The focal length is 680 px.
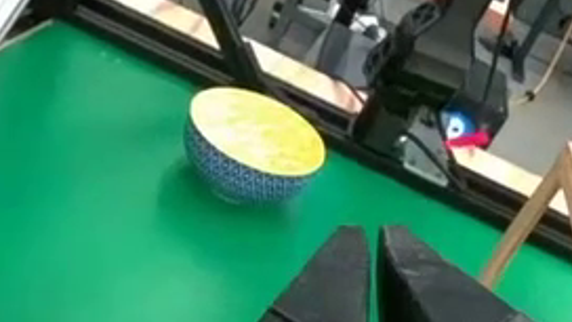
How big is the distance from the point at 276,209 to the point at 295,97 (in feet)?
0.686

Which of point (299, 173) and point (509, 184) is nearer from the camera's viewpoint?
point (299, 173)

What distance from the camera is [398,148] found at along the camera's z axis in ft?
2.360

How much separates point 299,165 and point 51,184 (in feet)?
0.627

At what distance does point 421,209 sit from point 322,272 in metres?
0.616

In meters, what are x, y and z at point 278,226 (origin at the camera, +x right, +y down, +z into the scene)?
(-0.005, 0.054, 0.574)

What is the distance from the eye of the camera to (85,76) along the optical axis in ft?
2.151

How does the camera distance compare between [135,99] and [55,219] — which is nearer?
[55,219]

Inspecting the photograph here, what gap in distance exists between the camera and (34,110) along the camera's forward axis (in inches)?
22.82

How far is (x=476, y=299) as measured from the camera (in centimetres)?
7.8

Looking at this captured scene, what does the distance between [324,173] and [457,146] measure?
0.229 m

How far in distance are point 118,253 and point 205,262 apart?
62 millimetres

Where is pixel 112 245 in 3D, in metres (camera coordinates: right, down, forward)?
(-0.119, 0.058, 0.483)

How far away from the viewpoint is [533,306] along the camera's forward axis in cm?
61.5

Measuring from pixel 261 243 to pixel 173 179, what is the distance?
3.64 inches

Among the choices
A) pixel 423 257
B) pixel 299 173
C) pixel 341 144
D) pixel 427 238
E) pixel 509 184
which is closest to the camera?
pixel 423 257

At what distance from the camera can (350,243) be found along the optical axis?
0.319ft

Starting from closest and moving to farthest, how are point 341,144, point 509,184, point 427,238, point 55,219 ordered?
point 55,219 → point 427,238 → point 341,144 → point 509,184

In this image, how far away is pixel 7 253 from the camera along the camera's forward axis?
1.445ft

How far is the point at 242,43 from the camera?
0.709 meters

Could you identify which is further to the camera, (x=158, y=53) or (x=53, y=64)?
(x=158, y=53)

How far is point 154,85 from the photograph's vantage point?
2.266 feet

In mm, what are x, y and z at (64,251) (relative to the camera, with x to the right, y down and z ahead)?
(-145, 59, 460)
